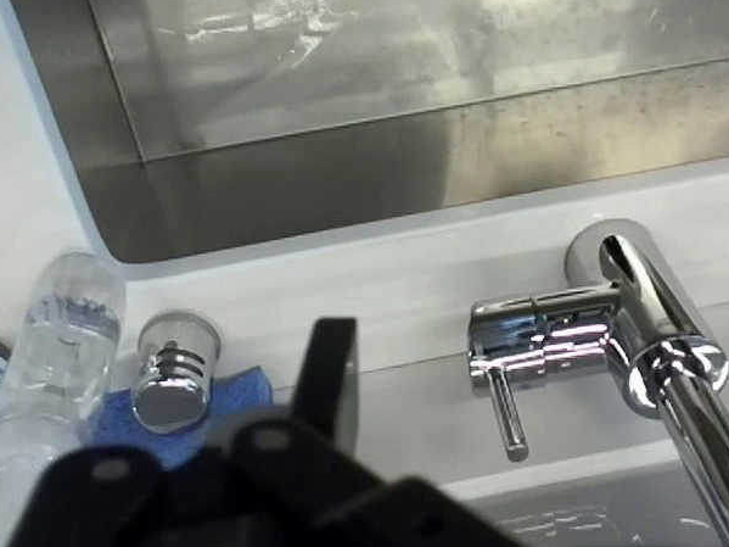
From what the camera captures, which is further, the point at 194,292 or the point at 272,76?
the point at 272,76

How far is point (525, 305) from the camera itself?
451 millimetres

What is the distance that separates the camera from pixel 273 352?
52.7 centimetres

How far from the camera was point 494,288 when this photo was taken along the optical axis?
1.695 ft

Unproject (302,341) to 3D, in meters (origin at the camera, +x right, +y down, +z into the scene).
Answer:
(-0.036, 0.040, 0.525)

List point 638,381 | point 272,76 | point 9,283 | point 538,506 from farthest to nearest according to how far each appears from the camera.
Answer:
point 272,76, point 9,283, point 538,506, point 638,381

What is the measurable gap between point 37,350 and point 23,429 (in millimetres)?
61

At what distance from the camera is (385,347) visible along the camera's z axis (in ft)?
1.752

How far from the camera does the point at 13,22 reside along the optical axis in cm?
42.7

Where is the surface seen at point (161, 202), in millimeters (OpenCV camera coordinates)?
(-132, -46, 593)

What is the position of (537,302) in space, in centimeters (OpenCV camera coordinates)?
(8.8, 1.5, 45.2)

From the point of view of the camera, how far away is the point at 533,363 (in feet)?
1.461

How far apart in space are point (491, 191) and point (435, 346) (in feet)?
0.325

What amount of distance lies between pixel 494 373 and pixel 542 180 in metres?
0.145

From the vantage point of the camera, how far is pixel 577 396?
1.602 ft

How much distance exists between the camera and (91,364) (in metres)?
0.461

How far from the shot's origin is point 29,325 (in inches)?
17.85

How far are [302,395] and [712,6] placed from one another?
0.584 metres

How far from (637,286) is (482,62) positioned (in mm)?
238

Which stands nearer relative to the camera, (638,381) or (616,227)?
(638,381)

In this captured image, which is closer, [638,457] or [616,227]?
[638,457]

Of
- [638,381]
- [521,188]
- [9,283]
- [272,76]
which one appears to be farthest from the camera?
[272,76]

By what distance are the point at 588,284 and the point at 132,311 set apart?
0.830ft
